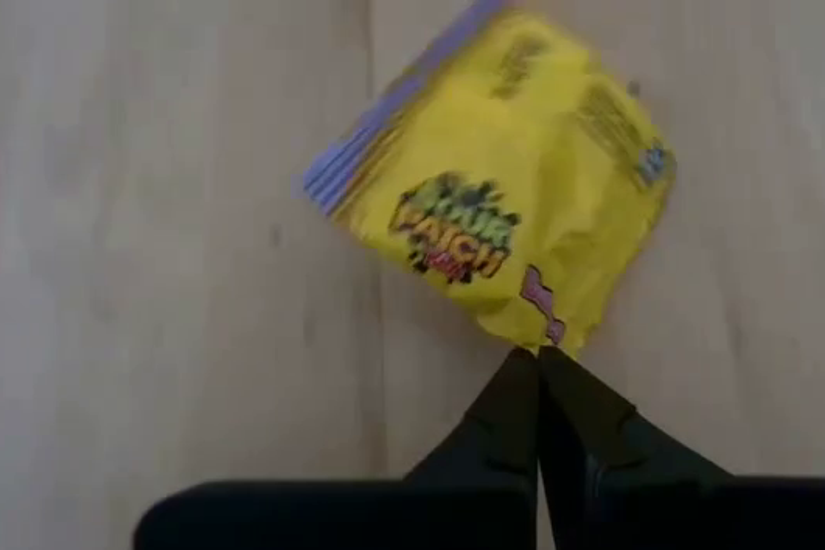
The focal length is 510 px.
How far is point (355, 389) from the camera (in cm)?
12.0
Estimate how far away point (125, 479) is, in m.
0.109
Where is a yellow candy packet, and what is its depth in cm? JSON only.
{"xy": [496, 177], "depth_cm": 10.2}
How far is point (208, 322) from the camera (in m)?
0.120
